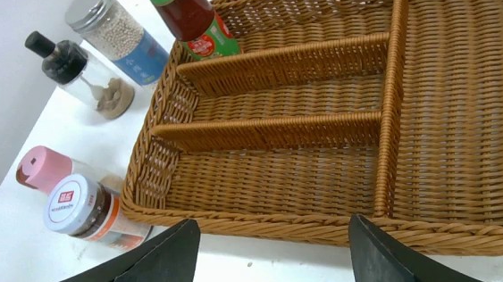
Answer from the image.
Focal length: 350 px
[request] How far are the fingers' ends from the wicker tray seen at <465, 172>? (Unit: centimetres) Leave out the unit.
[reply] 20.8
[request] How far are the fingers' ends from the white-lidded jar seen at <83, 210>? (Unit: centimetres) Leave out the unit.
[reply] 26.8
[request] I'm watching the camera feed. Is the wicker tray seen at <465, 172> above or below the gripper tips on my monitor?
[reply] above
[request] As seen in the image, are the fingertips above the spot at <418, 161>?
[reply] no
